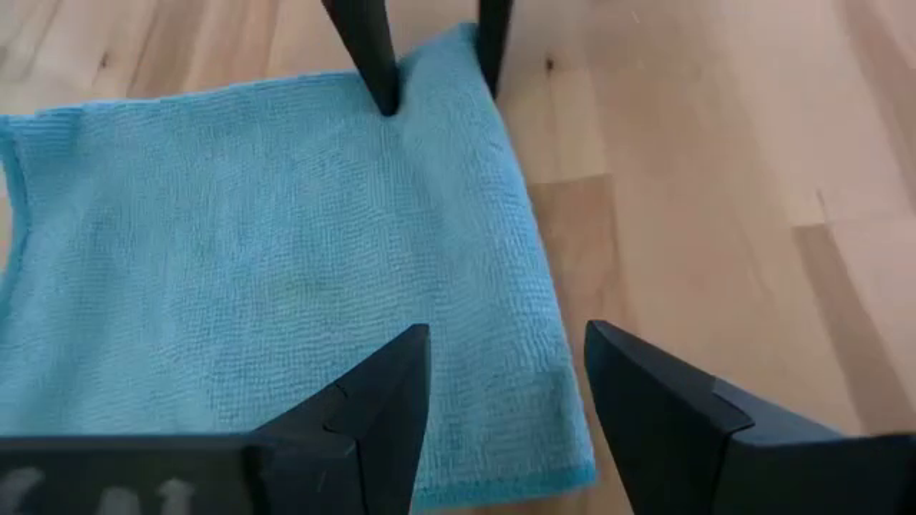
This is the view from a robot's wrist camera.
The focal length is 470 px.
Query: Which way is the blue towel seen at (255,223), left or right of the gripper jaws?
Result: Left
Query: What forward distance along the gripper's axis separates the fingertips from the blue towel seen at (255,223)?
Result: About 2.1 inches
